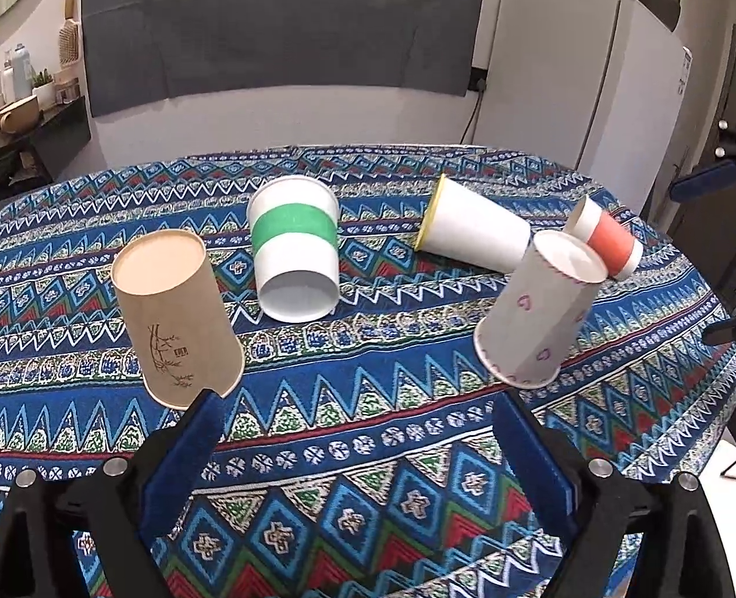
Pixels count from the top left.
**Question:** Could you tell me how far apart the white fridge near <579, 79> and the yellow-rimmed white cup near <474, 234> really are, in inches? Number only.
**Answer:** 31.9

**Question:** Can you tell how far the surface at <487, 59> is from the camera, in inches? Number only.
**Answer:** 37.9

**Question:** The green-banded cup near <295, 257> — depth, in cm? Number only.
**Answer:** 21.3

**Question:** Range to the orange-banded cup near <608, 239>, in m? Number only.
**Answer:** 0.318

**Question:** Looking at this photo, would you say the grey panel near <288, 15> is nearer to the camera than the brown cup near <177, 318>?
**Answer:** no

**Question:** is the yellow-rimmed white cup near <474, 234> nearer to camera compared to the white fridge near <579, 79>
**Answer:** yes

